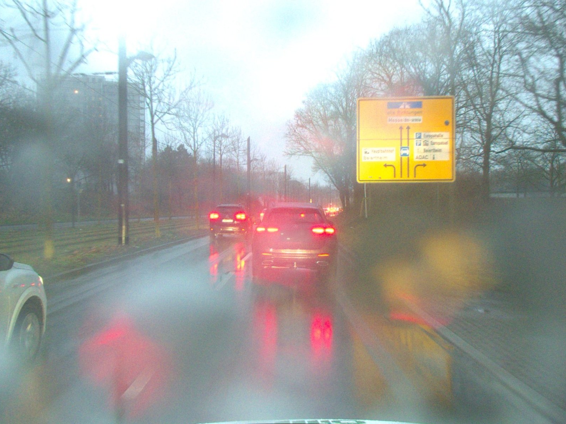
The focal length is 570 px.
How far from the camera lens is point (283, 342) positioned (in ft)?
36.4

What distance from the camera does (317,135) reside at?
2089cm

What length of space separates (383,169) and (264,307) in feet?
35.4

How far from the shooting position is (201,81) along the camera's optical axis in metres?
24.8

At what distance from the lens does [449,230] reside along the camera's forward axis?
1013 inches

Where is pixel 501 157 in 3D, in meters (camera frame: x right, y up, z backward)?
(7.67, 1.82, -19.95)

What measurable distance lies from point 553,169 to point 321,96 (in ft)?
27.4

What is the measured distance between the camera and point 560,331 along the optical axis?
6.93 meters

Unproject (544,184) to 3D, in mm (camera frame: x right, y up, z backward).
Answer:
(8979, 913, -19482)

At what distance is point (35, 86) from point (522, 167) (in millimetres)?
15531

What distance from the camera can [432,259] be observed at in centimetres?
1391

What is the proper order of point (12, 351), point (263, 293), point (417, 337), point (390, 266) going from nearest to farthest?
point (12, 351)
point (263, 293)
point (390, 266)
point (417, 337)

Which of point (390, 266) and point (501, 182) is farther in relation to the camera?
point (501, 182)

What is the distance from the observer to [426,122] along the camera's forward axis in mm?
20518

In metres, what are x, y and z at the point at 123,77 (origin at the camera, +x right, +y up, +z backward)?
(-5.38, 4.32, -19.32)

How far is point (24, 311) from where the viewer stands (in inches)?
191

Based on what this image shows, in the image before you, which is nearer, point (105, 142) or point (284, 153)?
point (284, 153)

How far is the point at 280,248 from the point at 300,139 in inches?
397

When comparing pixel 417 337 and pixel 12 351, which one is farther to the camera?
pixel 417 337

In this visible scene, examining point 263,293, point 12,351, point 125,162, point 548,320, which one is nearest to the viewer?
point 12,351

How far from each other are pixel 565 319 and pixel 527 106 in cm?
1336

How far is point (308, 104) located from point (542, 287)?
40.9 feet

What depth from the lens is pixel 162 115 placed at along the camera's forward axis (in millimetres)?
25012
